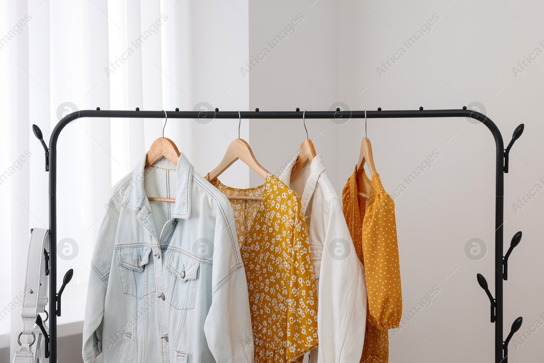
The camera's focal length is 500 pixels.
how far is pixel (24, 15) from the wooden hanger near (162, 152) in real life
roughly 2.1 ft
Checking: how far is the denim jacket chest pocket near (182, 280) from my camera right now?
roughly 4.0 ft
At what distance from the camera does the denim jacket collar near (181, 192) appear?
roughly 4.0 ft
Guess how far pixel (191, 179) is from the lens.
roughly 4.0 ft
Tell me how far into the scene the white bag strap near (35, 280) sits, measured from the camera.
roughly 4.0 ft
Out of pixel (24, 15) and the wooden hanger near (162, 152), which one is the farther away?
pixel (24, 15)
